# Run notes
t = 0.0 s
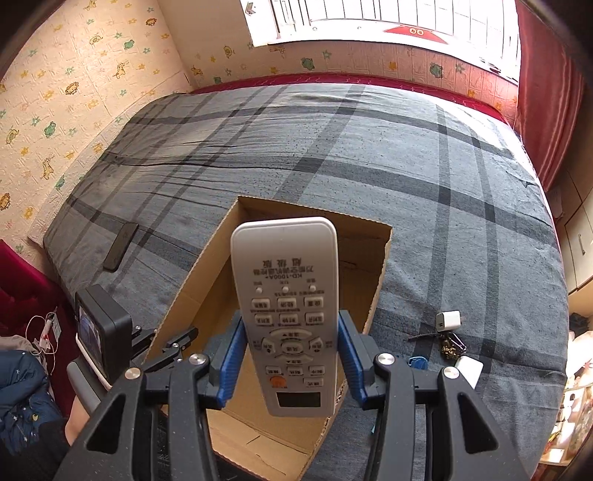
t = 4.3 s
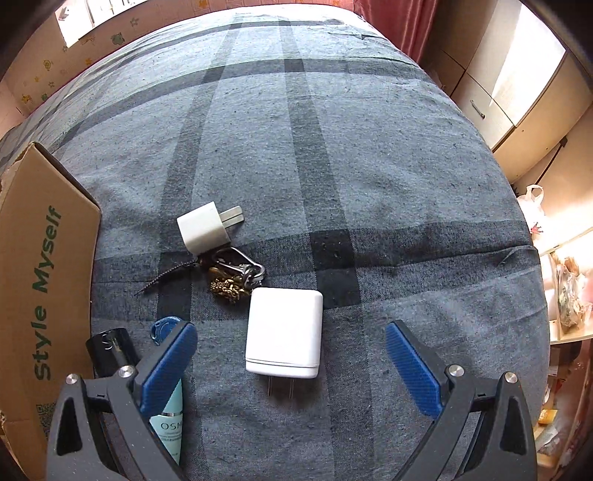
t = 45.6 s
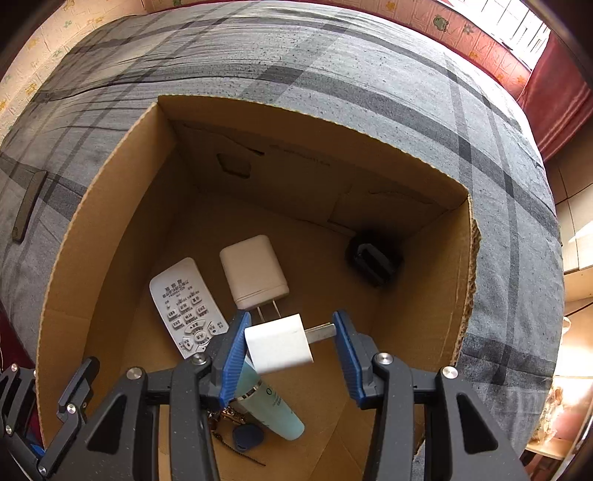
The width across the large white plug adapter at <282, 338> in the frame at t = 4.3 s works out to 41 millimeters.
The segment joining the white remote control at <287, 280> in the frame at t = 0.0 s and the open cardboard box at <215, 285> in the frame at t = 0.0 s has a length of 238 millimeters.
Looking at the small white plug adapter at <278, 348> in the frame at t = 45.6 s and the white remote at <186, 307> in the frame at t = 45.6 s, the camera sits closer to the small white plug adapter.
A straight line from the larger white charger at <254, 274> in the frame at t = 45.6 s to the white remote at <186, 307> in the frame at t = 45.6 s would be 60 millimeters long.
